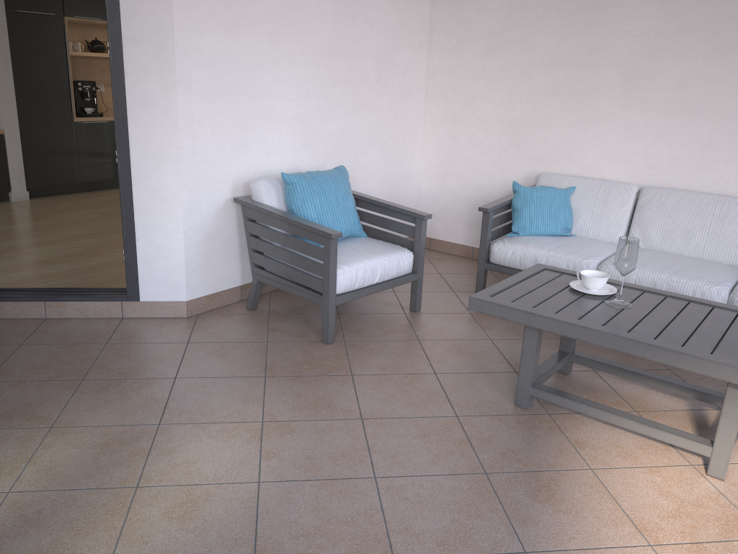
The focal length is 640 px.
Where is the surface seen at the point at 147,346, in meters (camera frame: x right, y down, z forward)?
(-1.11, 0.35, 3.20)

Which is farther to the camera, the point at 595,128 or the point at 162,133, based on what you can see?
the point at 595,128

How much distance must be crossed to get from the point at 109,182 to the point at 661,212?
6242 mm

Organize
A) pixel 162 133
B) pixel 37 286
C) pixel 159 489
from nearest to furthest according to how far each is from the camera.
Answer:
pixel 159 489
pixel 162 133
pixel 37 286

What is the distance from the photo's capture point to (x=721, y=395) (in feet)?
8.86

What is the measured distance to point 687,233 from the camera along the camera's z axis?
12.3 feet

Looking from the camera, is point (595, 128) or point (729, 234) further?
point (595, 128)

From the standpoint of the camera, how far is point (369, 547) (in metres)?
1.90

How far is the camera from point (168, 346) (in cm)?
321

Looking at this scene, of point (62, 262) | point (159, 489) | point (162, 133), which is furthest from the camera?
point (62, 262)

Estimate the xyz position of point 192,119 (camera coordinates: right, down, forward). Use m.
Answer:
(-0.92, -0.82, 3.33)

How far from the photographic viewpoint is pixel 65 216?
6260mm

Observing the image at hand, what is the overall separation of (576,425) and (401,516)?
966 millimetres

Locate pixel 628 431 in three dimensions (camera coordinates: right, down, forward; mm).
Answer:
(1062, 629, 2612)

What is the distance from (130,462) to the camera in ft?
7.40

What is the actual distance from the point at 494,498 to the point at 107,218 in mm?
5203

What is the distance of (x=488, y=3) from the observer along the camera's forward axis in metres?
4.50

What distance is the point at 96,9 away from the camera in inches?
277

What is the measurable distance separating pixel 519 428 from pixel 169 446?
1368 mm

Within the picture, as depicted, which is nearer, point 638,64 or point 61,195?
point 638,64

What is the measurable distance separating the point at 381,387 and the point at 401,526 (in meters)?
0.94

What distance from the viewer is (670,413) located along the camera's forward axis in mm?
2766

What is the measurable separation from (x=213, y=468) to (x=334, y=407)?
61 cm
